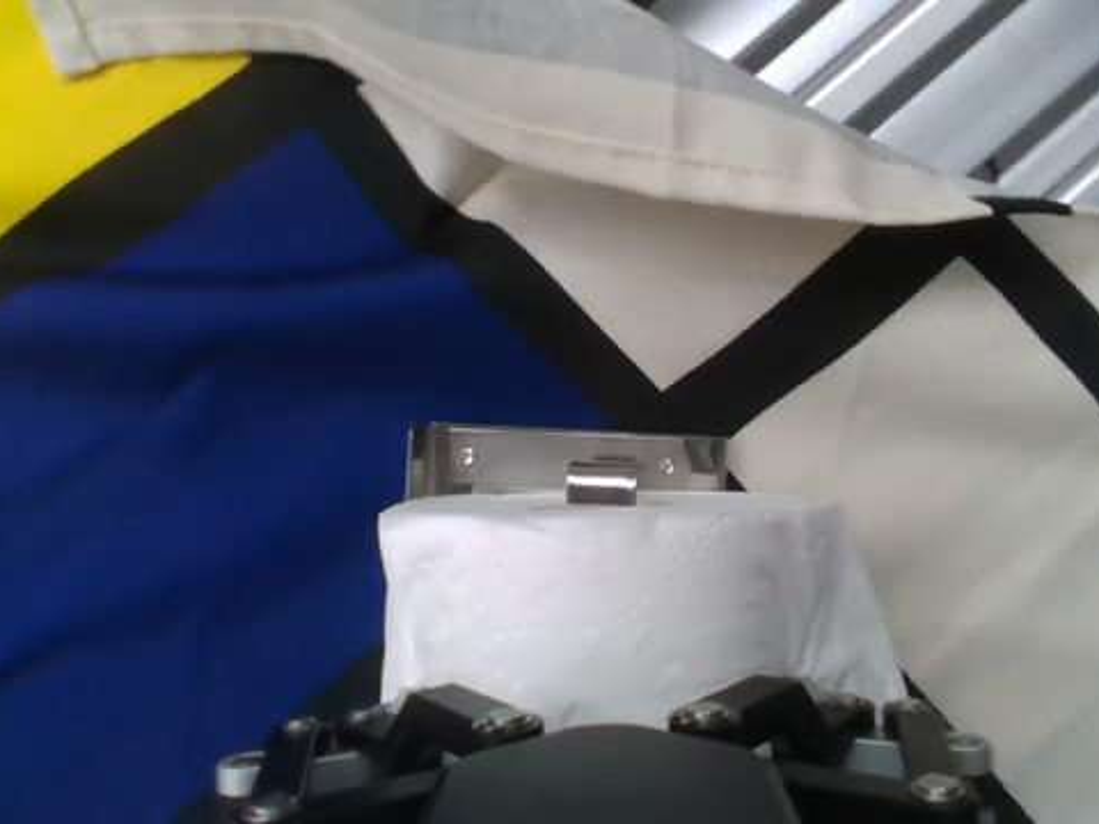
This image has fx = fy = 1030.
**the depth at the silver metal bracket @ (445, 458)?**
Approximately 32.4cm.

